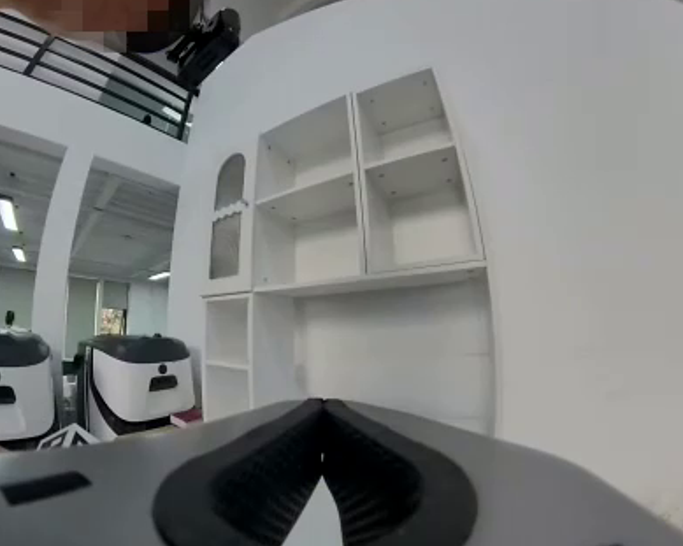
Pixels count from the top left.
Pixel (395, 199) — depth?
90 cm
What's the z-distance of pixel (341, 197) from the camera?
90 cm
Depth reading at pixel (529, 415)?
62 cm
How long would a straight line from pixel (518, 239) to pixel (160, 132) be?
264 cm
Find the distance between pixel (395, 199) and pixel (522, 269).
47 cm
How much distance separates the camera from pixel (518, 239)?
71 cm
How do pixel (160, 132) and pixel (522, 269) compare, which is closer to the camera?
pixel (522, 269)
